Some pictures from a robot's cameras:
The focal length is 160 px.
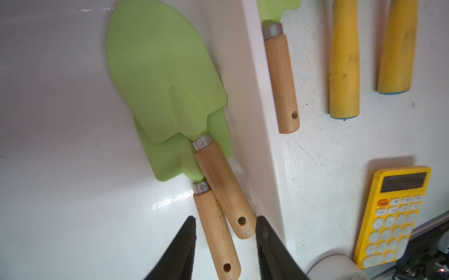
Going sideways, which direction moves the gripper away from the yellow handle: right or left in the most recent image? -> left
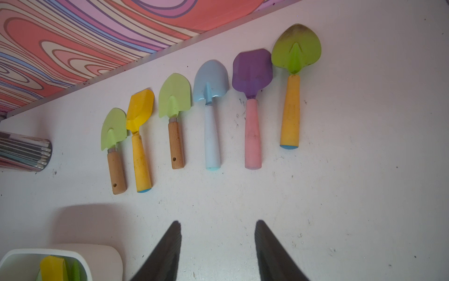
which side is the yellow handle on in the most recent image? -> left
